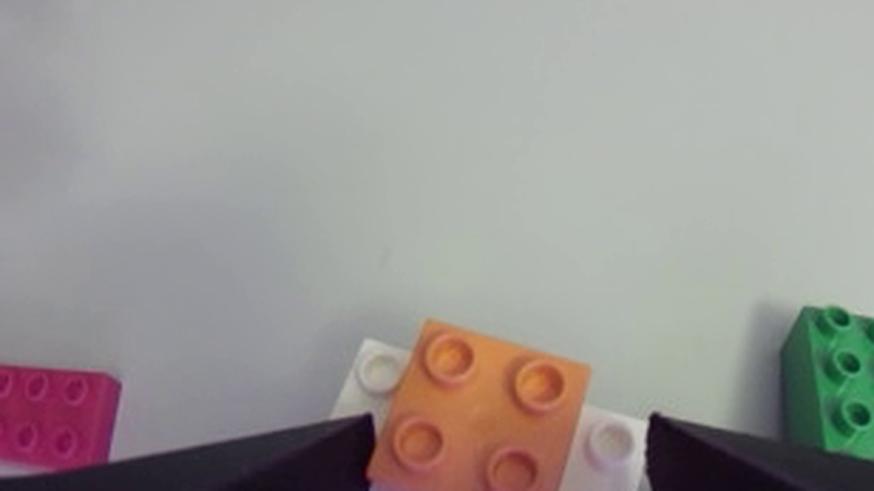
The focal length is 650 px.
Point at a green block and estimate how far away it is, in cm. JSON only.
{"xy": [844, 364], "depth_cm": 15.0}
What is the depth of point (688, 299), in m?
0.187
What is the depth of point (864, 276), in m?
0.193
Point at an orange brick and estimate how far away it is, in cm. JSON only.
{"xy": [472, 449], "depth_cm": 10.3}
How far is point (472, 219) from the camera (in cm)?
20.0
